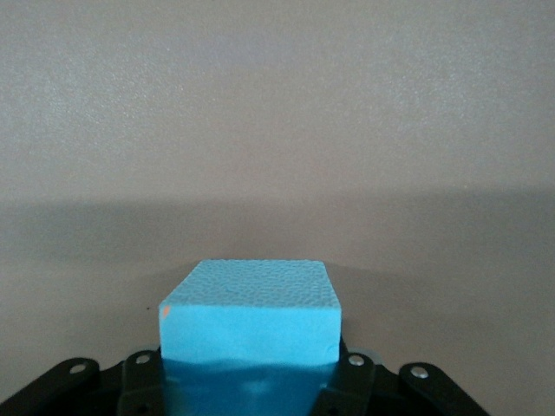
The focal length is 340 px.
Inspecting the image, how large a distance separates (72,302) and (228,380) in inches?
4.20

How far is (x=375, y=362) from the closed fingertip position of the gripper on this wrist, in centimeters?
5.9

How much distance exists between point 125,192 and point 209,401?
0.327 ft

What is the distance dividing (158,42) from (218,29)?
27 mm

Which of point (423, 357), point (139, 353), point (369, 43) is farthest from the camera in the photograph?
point (423, 357)

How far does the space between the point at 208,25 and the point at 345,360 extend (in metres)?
0.145

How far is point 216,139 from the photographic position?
5.98 inches

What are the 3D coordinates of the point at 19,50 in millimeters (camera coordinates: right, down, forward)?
(-117, -73, 150)

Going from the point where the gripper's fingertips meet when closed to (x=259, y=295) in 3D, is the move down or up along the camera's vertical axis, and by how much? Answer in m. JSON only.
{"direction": "up", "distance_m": 0.033}

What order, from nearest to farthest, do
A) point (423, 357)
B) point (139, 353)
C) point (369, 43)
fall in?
point (139, 353), point (369, 43), point (423, 357)

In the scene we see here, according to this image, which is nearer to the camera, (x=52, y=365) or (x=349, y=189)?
(x=349, y=189)

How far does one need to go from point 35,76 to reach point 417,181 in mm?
180

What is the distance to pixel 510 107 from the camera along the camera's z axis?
14.4cm

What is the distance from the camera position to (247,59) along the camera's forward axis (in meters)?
0.146

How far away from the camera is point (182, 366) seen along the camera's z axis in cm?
11.0

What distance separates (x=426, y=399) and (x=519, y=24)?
5.92 inches

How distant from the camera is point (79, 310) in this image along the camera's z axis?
0.170 m

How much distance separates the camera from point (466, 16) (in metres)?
0.139

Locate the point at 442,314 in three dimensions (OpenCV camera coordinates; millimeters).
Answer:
(78, 49, 161)

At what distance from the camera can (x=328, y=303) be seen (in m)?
0.110

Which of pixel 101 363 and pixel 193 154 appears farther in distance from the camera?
pixel 101 363

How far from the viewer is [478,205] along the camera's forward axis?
152mm

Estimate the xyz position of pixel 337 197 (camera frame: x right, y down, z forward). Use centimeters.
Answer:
(2.6, -0.7, 15.4)

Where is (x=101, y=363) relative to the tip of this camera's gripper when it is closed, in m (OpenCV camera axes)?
(-0.084, 0.017, 0.010)

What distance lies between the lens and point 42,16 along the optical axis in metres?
0.147

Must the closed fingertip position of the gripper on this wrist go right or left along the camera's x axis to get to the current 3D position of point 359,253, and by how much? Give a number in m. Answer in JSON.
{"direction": "right", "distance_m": 0.047}

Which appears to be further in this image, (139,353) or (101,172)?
(101,172)
